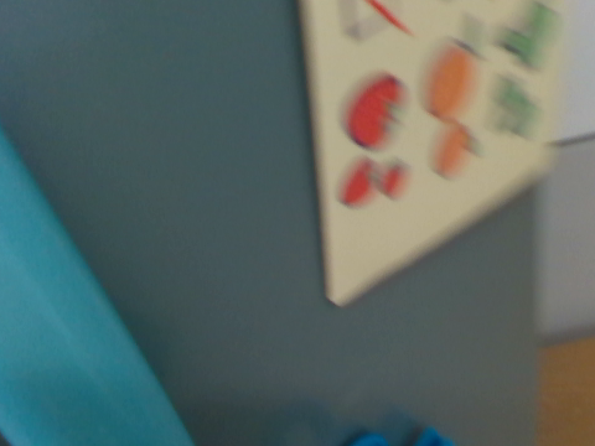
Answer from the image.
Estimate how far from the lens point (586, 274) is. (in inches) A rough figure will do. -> approximately 18 inches
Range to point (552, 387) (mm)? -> approximately 464 millimeters
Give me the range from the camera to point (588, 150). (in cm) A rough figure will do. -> approximately 39 centimeters
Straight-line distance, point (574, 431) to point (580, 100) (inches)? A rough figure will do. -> approximately 8 inches
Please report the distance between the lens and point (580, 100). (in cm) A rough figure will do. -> approximately 37 centimeters
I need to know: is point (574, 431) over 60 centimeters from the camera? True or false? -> false
